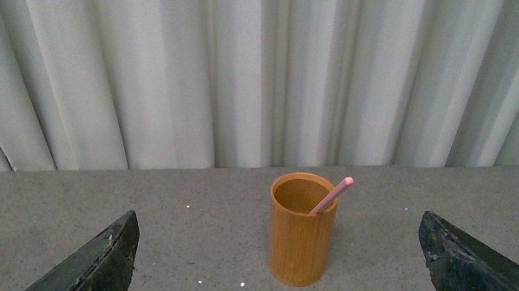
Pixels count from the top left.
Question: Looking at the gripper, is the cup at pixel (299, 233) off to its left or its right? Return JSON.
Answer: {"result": "right"}

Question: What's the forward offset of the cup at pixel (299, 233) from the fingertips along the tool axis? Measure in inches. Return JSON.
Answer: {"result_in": 8.5}

